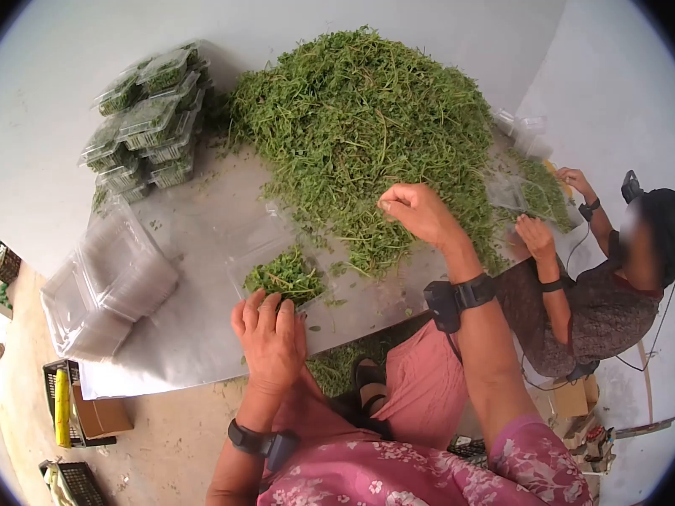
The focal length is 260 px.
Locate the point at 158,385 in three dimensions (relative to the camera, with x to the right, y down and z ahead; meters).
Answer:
(-0.283, 0.209, 0.297)

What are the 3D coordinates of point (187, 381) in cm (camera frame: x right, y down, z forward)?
(-23.1, 19.6, 31.5)

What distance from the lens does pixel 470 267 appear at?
296 millimetres

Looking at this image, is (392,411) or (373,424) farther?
(373,424)

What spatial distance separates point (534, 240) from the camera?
18.61 inches

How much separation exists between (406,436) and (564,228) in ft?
2.495

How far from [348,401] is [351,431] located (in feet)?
0.829

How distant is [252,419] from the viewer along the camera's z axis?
0.920 feet

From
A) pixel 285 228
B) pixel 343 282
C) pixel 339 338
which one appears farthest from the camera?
pixel 285 228

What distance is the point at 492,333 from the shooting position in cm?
28.4

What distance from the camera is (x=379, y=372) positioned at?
2.087 ft

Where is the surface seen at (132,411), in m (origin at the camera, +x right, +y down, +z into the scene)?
(-1.060, 0.816, 0.831)

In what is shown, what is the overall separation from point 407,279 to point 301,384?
0.304 metres

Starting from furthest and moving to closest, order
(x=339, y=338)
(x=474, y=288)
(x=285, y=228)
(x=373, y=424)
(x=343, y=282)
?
1. (x=373, y=424)
2. (x=285, y=228)
3. (x=343, y=282)
4. (x=339, y=338)
5. (x=474, y=288)

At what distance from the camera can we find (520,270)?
0.728 m

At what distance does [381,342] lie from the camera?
1.043 metres

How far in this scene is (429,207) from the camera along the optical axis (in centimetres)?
30.9

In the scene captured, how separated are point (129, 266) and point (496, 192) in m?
0.794

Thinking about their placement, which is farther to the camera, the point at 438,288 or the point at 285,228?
the point at 285,228

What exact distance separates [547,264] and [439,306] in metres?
0.428

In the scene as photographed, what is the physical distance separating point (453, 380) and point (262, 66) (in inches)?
37.92

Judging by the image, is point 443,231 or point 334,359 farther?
point 334,359

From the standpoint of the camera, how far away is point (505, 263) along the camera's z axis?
47.1 cm
